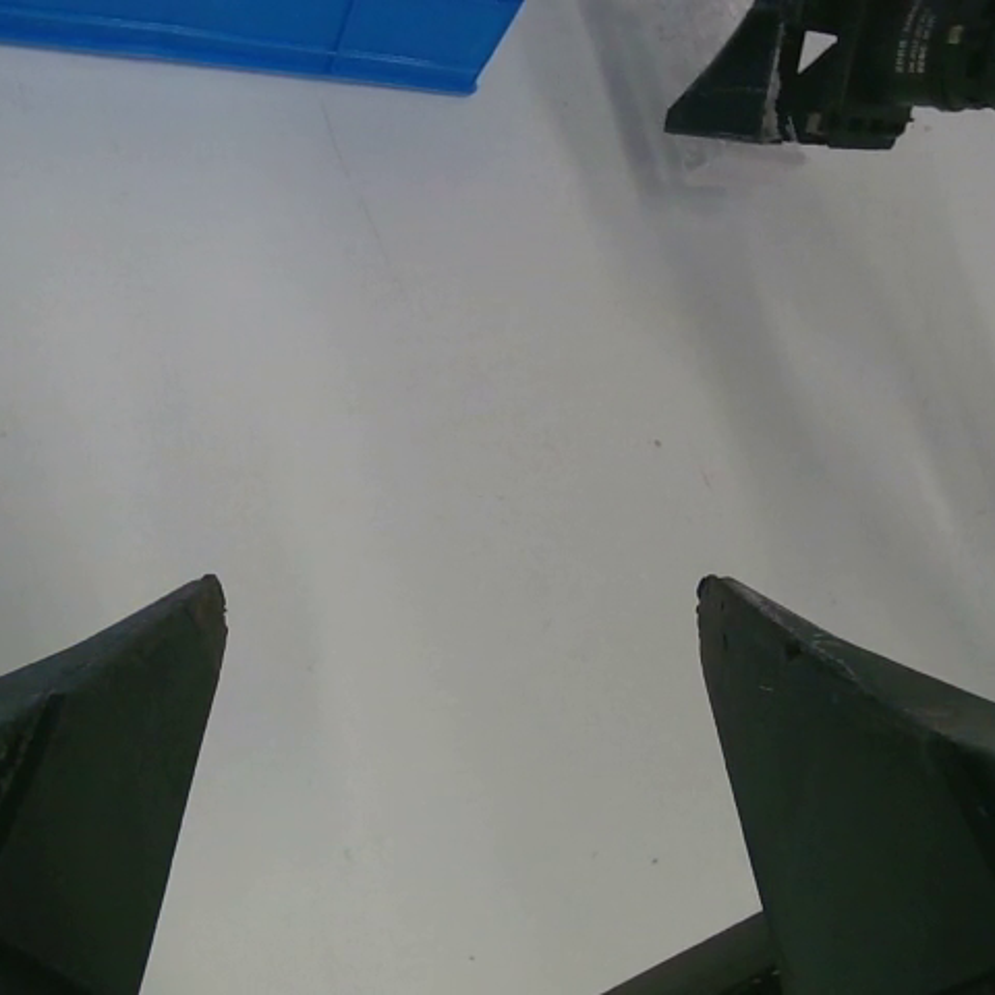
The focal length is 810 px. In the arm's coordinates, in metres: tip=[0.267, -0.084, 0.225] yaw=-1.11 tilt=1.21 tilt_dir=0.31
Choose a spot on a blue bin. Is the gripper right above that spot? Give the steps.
Blue bin: at (399, 42)
Where the gripper would land: (272, 687)
Gap right in the image ~ 0.034 m
Gap up in the image ~ 0.320 m
Image right, in the arm's axes = (cos(yaw), sin(yaw)) = (cos(-1.11), sin(-1.11)) = (0.445, -0.896)
Image up, in the arm's axes = (-sin(yaw), cos(yaw)) = (0.896, 0.445)
Move = gap right * image right + gap up * image up = 0.034 * (0.445, -0.896) + 0.320 * (0.896, 0.445) = (0.302, 0.112) m
Goal = tip + move = (0.267, -0.084) + (0.302, 0.112) = (0.569, 0.028) m
Distance to move = sqrt(0.302**2 + 0.112**2) = 0.322 m
Lined up (within 0.02 m)? 0.322 >= 0.02, so no
